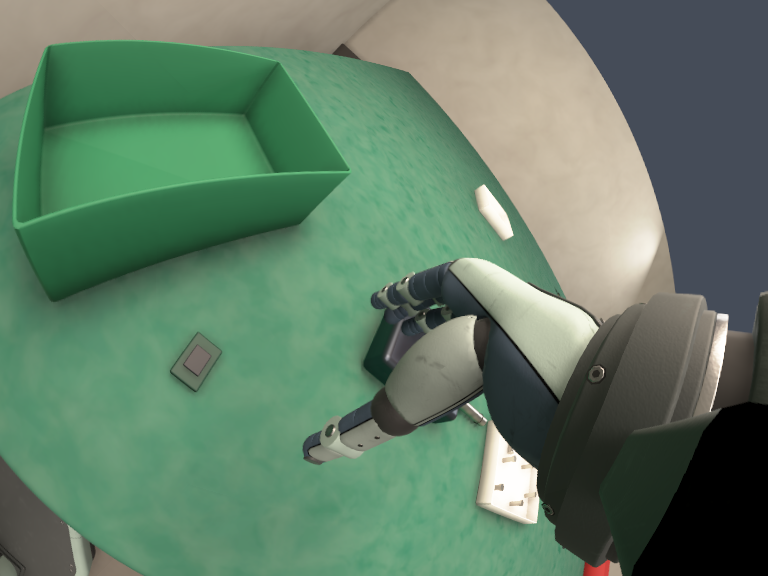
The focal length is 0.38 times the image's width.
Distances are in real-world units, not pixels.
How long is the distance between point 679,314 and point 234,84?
1.643 ft

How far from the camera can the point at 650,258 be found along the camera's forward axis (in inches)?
92.72

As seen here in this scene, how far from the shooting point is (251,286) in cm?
30.7

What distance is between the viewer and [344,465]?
0.291 meters

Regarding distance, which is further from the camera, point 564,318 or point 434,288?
point 434,288

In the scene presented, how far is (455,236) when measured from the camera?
0.826m

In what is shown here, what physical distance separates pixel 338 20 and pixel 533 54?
66.18 inches

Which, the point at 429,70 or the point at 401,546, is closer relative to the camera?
the point at 401,546

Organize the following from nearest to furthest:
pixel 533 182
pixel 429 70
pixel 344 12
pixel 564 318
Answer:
pixel 564 318 → pixel 344 12 → pixel 429 70 → pixel 533 182

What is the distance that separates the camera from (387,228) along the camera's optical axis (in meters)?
0.568

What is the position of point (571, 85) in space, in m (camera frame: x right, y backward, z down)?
(1.666, -1.745, -1.799)

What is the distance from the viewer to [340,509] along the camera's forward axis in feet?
0.846

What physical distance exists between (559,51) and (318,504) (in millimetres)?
3100

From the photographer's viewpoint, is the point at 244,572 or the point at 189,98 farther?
the point at 189,98

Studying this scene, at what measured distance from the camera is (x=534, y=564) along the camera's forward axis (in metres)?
0.455

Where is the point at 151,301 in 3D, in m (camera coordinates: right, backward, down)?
(-0.222, -0.215, 0.013)

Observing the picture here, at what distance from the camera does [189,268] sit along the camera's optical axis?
10.13 inches

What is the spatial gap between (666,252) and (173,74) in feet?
13.423

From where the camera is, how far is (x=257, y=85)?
13.66 inches

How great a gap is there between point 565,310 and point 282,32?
2.308 meters

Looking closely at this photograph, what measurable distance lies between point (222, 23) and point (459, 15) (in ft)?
6.432

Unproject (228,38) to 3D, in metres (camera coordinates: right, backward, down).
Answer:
(-0.895, -1.053, -1.436)

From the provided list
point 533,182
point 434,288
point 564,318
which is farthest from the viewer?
point 533,182
